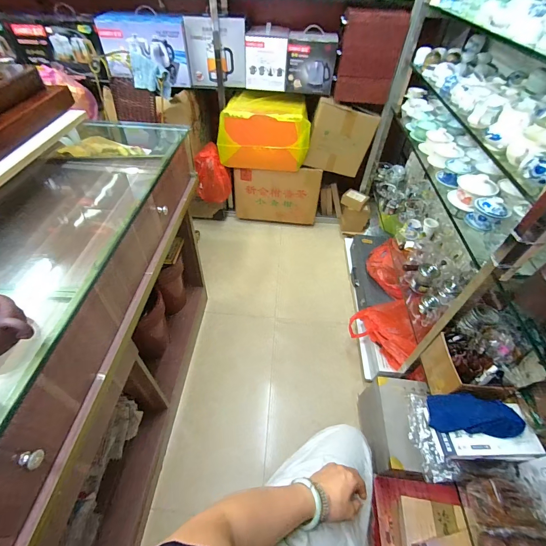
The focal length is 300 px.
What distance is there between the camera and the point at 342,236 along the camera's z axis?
1.890 m

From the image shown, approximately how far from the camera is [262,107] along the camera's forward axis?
148.2 cm

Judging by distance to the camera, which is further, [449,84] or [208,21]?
[208,21]

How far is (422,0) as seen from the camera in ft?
3.789

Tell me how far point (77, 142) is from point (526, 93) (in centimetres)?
171.2

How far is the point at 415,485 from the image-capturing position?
93.8cm

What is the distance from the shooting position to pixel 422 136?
3.653 ft

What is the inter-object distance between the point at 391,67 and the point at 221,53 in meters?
0.783

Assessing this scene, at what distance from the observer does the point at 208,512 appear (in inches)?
12.74

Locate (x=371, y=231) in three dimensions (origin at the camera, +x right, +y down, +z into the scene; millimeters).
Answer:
(582, -244, 1784)

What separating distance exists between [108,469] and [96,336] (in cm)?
65.2

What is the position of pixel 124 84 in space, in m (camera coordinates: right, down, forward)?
(-0.686, -0.869, 1.350)

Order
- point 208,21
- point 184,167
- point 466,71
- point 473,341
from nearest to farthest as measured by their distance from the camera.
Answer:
1. point 473,341
2. point 184,167
3. point 466,71
4. point 208,21

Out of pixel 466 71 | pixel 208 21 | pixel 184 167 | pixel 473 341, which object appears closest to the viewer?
pixel 473 341

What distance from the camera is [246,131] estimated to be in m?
1.518

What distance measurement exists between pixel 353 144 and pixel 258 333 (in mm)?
1087

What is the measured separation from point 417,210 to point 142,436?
1454 millimetres

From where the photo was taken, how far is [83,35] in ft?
4.505

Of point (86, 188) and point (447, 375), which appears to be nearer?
point (447, 375)

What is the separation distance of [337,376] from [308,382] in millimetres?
134

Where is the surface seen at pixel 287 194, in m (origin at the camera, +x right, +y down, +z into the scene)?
(0.088, -0.475, 1.802)

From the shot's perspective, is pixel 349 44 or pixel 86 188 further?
pixel 86 188

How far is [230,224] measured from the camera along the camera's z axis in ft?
6.520
